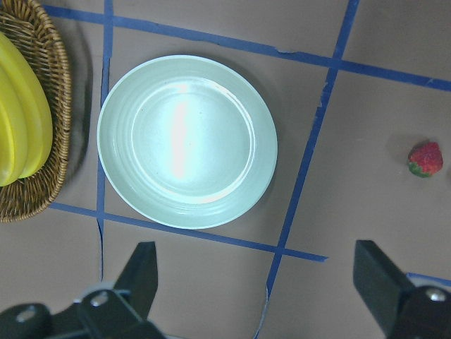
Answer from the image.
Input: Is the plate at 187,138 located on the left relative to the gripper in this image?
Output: yes
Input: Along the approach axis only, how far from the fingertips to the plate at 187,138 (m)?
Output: 0.226 meters
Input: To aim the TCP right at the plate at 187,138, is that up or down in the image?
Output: up
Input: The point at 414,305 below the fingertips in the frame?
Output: yes
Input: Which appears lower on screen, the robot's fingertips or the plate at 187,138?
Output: the robot's fingertips
